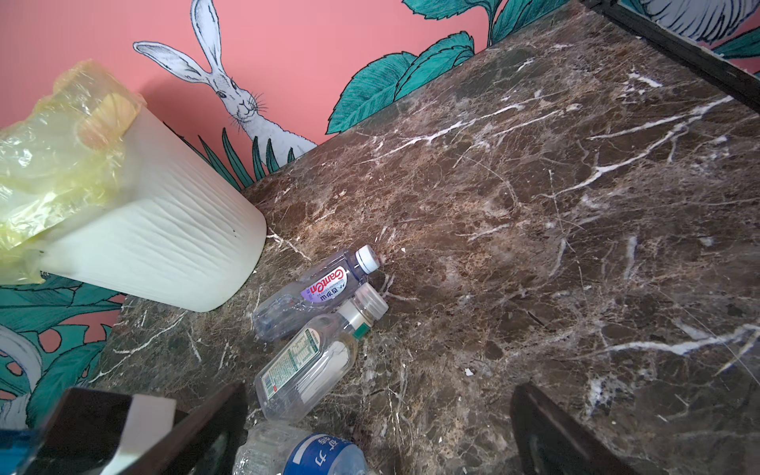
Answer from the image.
Keeping the gripper fixed, to line up with it the translucent yellow bag near 61,151 would have to be pushed in this view to the right.
The gripper is, relative to the cream-white ribbed plastic bin near 172,248 in this image, on the right.
Looking at the image, the cream-white ribbed plastic bin near 172,248 is positioned relative to the translucent yellow bag near 61,151 in this vertical direction: down.
